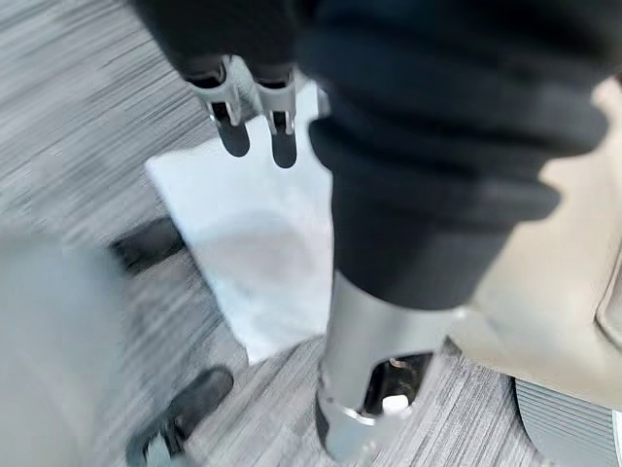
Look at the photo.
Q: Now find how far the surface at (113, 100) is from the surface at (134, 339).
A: Approx. 17.5 inches.
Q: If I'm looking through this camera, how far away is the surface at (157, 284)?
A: Approx. 20.9 inches.
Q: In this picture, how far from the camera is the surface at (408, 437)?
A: Approx. 28.7 inches.
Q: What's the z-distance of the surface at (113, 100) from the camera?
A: Approx. 22.7 inches.
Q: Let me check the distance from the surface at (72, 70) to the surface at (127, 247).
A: Approx. 14.1 inches.
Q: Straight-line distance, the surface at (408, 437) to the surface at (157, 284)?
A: Approx. 25.9 inches.
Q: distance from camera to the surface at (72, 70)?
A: Approx. 22.2 inches.
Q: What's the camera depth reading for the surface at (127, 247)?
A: Approx. 20.6 inches.
